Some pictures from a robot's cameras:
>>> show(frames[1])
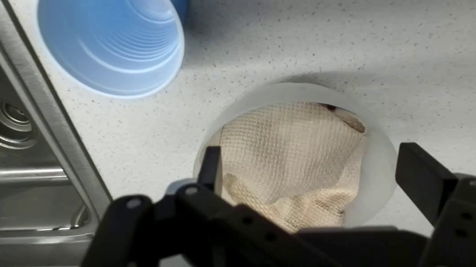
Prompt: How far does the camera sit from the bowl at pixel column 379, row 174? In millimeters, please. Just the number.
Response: 340

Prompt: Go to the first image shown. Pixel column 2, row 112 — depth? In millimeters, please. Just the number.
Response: 613

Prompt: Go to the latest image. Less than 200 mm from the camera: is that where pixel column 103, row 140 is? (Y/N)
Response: N

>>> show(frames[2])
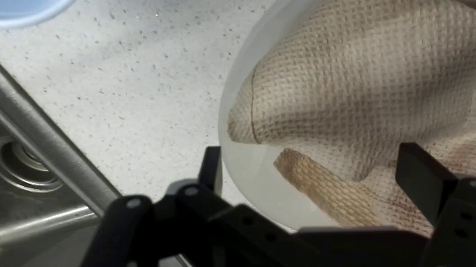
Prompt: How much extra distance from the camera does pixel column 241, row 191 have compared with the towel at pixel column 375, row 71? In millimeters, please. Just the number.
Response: 34

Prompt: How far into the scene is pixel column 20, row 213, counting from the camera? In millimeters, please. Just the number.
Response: 587

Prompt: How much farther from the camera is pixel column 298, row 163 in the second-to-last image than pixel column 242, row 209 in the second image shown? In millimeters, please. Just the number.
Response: 227

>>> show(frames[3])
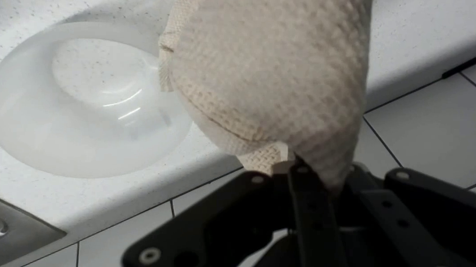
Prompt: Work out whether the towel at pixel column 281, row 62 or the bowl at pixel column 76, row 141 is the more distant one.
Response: bowl

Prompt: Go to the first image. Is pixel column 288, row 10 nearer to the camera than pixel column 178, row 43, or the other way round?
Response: pixel column 178, row 43

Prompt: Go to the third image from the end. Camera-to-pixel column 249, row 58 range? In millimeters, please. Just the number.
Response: 336

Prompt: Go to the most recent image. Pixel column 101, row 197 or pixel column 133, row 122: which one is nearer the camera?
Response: pixel column 133, row 122

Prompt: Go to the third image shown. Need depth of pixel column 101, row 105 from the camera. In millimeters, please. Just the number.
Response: 441

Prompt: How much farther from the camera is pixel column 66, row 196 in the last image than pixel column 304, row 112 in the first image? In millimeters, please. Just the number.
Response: 248

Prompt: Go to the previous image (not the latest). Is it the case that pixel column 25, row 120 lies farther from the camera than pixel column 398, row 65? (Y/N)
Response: Y

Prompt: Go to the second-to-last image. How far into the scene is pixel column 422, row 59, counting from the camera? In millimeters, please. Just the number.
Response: 176

